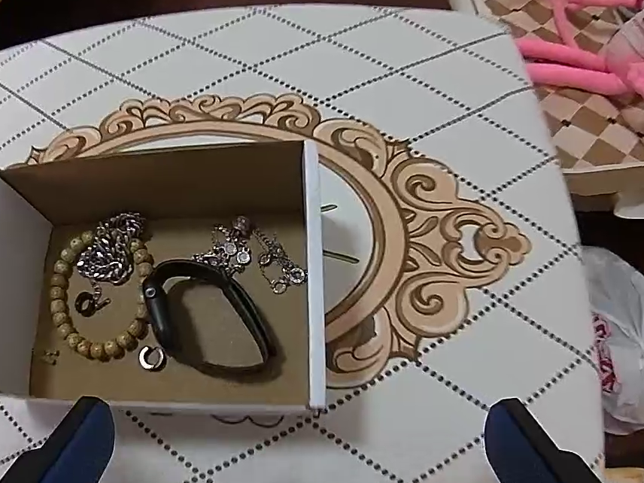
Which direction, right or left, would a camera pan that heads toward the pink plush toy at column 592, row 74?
Right.
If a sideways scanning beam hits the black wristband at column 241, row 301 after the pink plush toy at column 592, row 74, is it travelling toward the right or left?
Left.
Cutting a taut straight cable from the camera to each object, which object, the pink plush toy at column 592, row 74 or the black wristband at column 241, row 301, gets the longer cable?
The pink plush toy.
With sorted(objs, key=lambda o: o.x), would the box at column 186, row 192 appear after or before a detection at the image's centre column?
Before.
